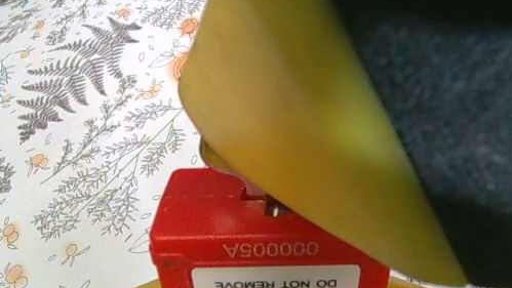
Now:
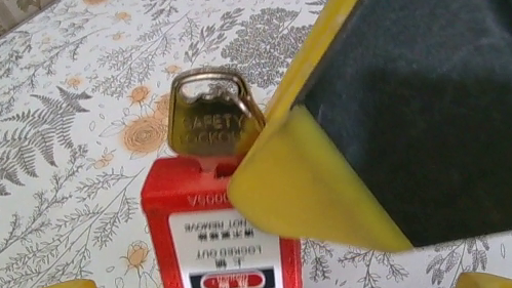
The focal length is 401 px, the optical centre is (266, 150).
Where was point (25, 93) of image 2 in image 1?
[76, 23]
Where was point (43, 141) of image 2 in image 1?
[93, 71]
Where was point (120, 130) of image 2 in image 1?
[169, 61]
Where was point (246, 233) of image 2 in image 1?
moved
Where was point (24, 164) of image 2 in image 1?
[75, 92]
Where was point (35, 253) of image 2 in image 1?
[85, 178]
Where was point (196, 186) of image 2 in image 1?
moved
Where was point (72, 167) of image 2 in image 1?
[121, 97]
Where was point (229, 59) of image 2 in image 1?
out of view
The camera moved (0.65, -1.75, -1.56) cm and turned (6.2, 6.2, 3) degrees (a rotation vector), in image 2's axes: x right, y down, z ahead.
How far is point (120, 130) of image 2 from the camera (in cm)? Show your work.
Same point in image 1: (169, 61)
Lens distortion: small
Without the rotation = (169, 61) rotated by (-6.2, -6.2, -3) degrees = (120, 110)
Shift in y = 110 - 130 = -20 px
Pixels from centre = 110 - 150 = -40 px
Depth = (focal length * move down - pixels from centre * move ahead) / shift = (401 * (-1.75) - (-40) * (-1.56)) / (-20) = (-701.75 - 62.4) / (-20) = -764.15 / (-20) = 38.2 cm
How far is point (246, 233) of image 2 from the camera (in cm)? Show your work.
Same point in image 1: it moved, so can't triangulate
Estimated depth: about 10.0 cm
